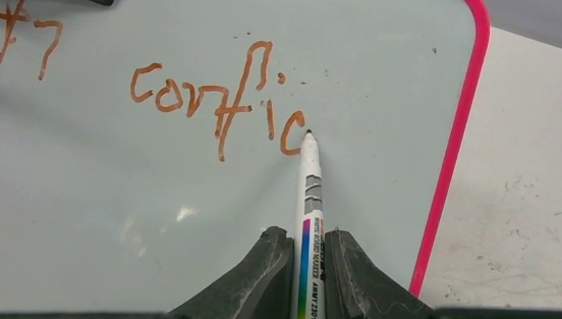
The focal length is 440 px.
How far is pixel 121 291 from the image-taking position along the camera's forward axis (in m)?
0.233

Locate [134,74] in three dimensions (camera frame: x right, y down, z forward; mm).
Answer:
(-70, -41, 223)

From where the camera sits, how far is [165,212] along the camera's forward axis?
0.229 metres

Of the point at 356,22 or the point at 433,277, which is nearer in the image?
the point at 356,22

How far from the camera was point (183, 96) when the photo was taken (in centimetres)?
21.9

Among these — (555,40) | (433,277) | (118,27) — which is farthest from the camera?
(555,40)

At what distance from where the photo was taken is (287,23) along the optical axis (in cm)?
20.1

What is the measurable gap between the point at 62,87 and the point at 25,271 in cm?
9.7

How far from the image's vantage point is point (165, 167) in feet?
0.745

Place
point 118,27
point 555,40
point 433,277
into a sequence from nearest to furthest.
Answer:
point 118,27, point 433,277, point 555,40

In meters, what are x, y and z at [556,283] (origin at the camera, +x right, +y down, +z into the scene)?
(0.233, 0.105, 0.349)

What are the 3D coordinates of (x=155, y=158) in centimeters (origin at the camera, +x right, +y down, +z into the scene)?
(-6.2, 0.0, 22.7)

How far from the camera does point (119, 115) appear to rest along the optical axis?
0.228m

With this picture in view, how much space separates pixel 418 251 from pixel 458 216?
0.208m

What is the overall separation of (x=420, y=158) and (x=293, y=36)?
0.262ft

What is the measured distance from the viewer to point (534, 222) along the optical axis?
38.5 cm

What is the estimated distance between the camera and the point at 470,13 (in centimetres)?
18.6

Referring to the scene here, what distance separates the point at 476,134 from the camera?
0.452 metres

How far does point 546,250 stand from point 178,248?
32.0 centimetres

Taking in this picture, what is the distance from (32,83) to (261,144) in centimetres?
12.1

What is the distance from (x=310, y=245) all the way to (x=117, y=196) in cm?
13.5

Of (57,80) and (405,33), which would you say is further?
(57,80)
